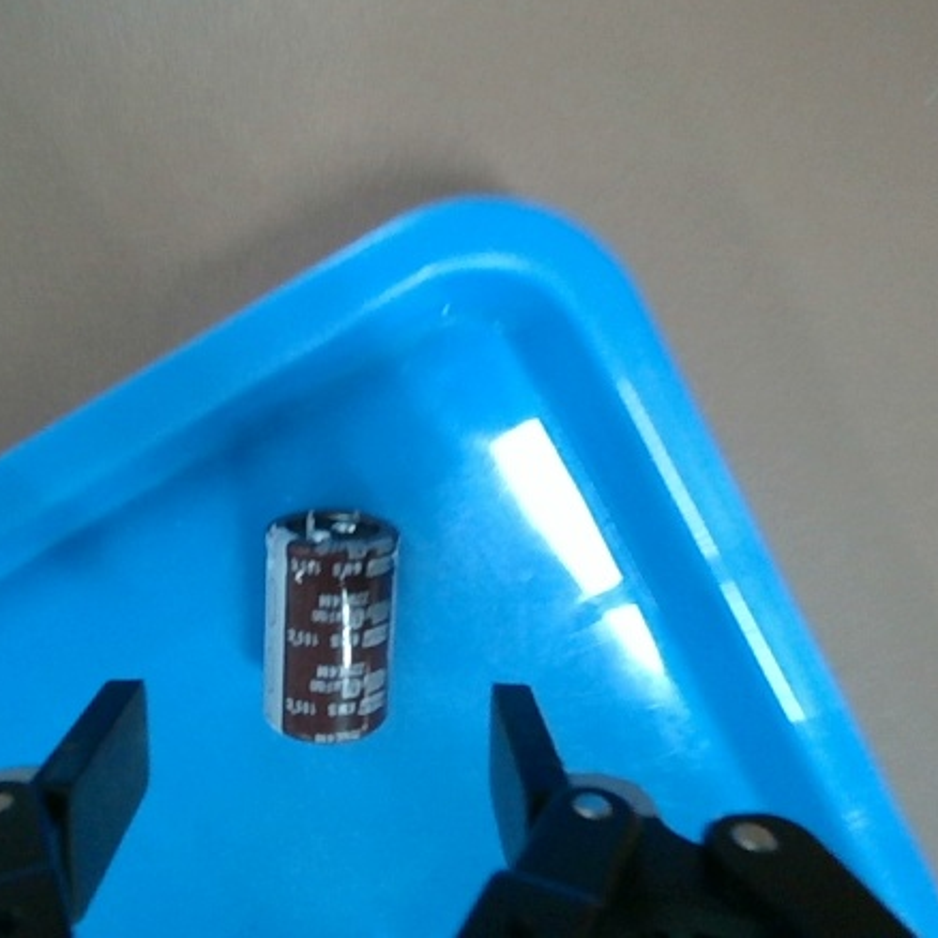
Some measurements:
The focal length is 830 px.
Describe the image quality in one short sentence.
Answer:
The image is slightly soft and grainy, with bright glare in places.
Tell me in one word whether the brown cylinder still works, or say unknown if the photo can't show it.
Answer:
Unknown
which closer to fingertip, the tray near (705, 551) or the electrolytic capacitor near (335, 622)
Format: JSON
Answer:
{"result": "electrolytic capacitor"}
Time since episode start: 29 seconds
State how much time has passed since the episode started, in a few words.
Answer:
29 seconds
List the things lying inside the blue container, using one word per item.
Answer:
Capacitor
